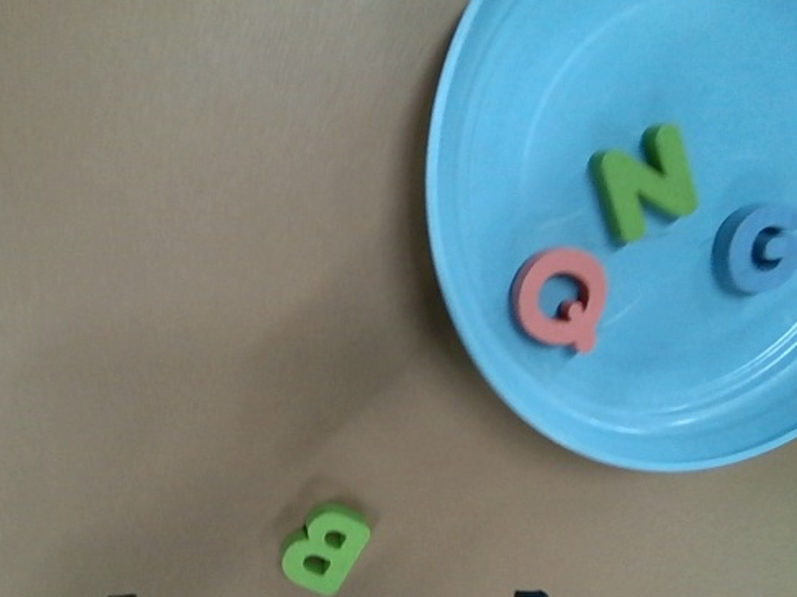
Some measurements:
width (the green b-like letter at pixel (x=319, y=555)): 2.3 cm
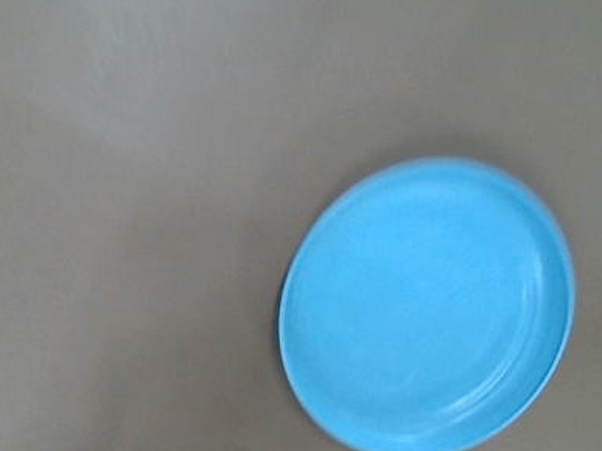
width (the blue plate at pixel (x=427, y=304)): 19.8 cm
